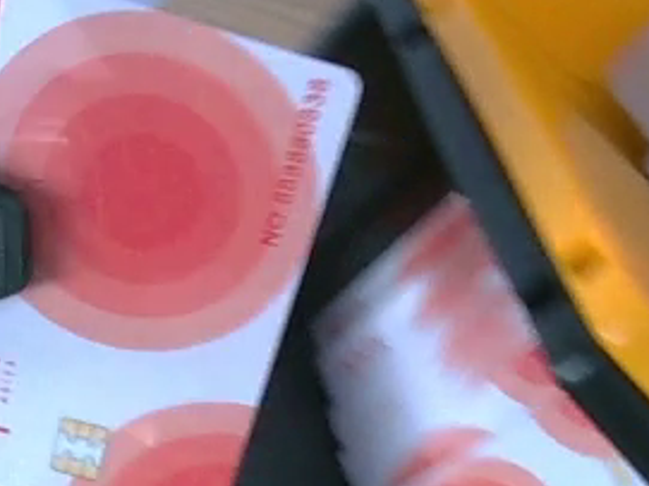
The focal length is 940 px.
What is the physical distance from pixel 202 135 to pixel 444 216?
166mm

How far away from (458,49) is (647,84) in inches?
2.64

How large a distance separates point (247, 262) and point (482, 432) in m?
0.12

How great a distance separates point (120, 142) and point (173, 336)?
33mm

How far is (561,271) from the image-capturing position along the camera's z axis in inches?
6.81

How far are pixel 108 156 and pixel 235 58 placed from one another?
0.081ft

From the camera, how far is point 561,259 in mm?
173

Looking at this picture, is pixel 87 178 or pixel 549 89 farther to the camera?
pixel 549 89

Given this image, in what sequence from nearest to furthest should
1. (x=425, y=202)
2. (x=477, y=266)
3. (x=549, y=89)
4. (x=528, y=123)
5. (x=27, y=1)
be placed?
(x=27, y=1) < (x=528, y=123) < (x=549, y=89) < (x=477, y=266) < (x=425, y=202)

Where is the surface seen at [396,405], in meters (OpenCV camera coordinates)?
(0.022, 0.049, 0.281)

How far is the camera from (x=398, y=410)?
0.28 metres

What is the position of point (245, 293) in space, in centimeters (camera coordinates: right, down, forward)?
(-1.3, 0.9, 15.6)

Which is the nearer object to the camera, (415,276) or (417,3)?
(417,3)

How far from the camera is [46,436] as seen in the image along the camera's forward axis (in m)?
0.16

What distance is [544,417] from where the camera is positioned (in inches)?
9.51

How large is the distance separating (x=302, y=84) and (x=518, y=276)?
59 millimetres

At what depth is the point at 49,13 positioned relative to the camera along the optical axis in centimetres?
14.2

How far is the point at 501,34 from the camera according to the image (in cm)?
22.8

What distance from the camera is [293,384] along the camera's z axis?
30.0cm

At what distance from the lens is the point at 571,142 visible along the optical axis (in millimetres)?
197

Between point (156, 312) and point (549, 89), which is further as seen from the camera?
point (549, 89)

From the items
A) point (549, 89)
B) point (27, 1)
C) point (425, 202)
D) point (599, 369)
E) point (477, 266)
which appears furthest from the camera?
point (425, 202)

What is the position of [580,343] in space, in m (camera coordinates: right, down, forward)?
(0.045, 0.018, 0.167)
